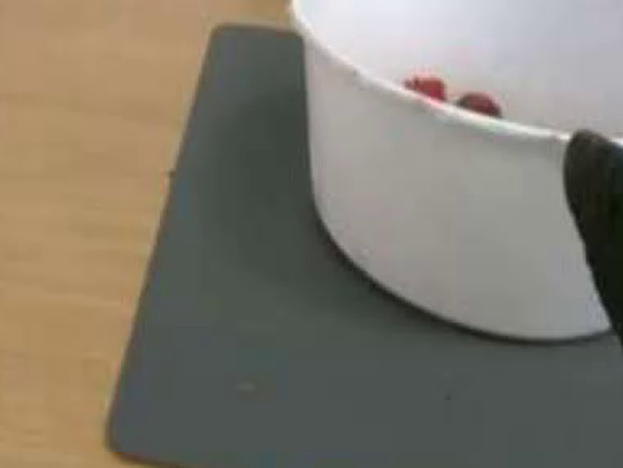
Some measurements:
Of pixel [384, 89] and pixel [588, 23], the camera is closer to pixel [384, 89].
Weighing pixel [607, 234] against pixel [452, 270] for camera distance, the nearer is pixel [607, 234].
